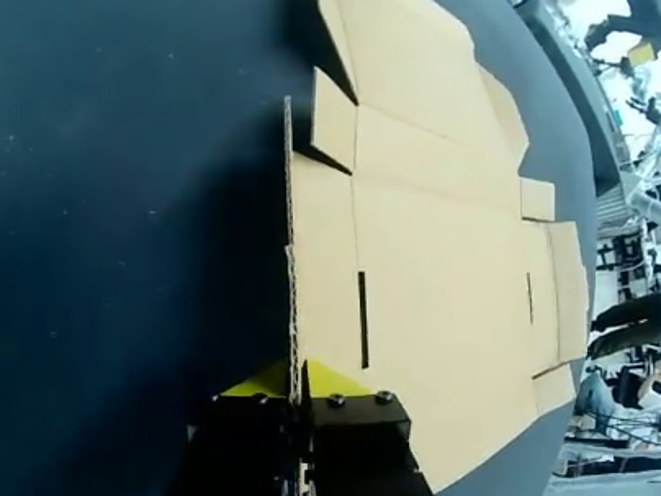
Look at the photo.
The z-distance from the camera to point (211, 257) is 0.128 m.
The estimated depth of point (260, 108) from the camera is 0.152 m.
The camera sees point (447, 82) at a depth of 0.249 m.
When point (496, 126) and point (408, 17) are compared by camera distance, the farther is point (496, 126).
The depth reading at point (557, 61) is 0.883 m.
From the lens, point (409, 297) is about 0.179 m away.
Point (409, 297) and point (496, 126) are 0.208 m apart.
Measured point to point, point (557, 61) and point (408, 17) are 1.072 m apart.
